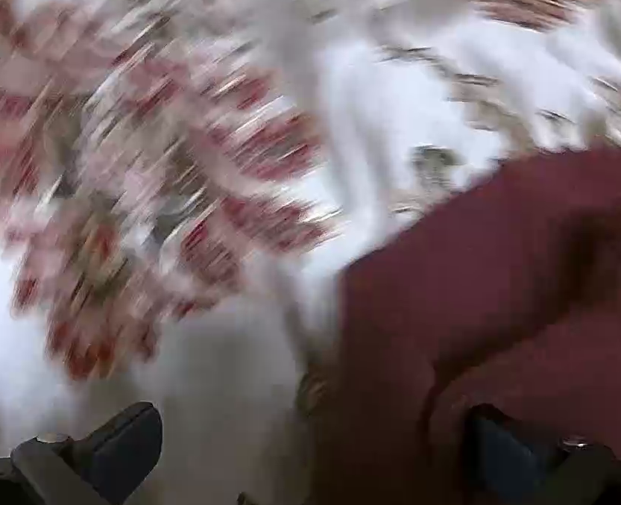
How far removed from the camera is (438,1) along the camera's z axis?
29.1cm

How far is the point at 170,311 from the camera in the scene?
18.6 cm

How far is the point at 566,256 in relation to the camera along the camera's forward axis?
0.611ft

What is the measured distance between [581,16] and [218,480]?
12.36 inches

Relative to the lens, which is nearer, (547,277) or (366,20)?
(547,277)

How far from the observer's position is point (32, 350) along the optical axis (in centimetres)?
15.5

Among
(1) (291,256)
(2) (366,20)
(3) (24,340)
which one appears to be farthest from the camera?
(2) (366,20)

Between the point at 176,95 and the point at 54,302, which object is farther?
the point at 176,95

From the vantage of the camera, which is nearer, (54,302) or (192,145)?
(54,302)

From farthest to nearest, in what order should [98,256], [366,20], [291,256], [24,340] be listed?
[366,20], [291,256], [98,256], [24,340]

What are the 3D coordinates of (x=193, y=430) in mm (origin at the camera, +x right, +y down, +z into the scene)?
(-37, 56, 170)

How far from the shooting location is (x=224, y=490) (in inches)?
6.35

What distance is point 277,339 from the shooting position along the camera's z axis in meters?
0.192

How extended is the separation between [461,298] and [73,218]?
0.132m

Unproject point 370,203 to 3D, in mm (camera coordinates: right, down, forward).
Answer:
(24, -20, 225)

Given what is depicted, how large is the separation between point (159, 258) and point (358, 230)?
0.253 ft

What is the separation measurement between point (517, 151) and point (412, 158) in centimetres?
5.0

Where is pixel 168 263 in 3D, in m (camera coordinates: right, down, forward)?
(-0.050, 0.004, 0.192)

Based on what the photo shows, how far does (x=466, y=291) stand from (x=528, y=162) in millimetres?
69

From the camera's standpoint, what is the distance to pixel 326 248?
0.702 feet

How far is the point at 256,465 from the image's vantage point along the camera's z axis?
0.550ft

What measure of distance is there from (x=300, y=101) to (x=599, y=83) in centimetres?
15.7

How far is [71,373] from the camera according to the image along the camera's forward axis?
0.160 meters
